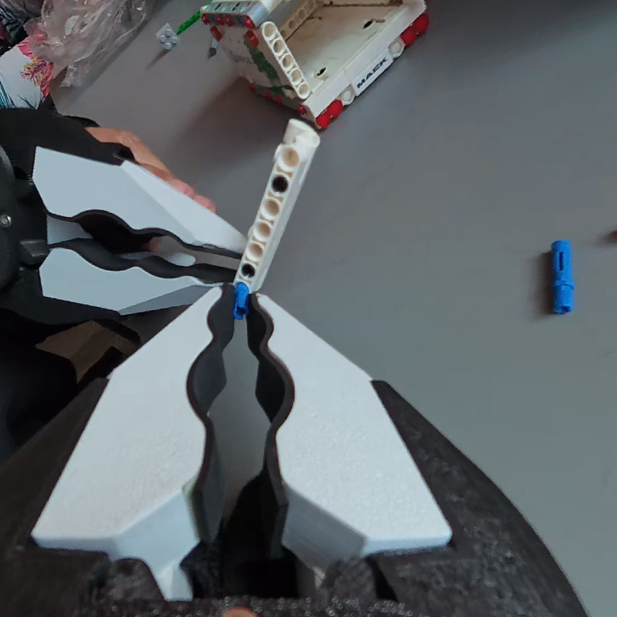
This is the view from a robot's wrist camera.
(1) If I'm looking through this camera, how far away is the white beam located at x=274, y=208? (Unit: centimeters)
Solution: About 13.6 centimeters
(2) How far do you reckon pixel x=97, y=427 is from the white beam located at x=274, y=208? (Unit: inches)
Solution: About 3.4 inches
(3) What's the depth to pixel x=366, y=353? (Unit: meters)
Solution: About 0.164 meters
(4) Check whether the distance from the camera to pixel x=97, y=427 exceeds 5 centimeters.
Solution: Yes
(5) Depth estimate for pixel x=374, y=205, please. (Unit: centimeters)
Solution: About 20.0 centimeters
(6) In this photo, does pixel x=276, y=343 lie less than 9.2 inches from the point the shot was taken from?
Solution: Yes
